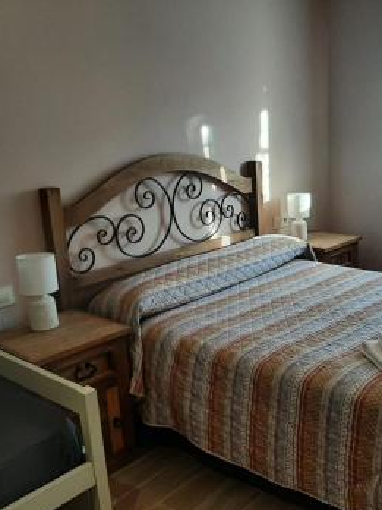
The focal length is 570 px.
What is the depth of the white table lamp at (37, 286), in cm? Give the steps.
Edges: (34, 252), (43, 331)
Real size ≈ 31.6 cm
Apparent size = sqrt((43 - 34)^2 + (331 - 252)^2) = 80 px
Depth = focal length * real size / apparent size = 570 * 31.6 / 80 = 225.2 cm
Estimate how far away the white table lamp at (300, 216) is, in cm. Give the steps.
Edges: (303, 192), (303, 240)
Real size ≈ 31.1 cm
Apparent size = 240 - 192 = 48 px
Depth = focal length * real size / apparent size = 570 * 31.1 / 48 = 369.3 cm
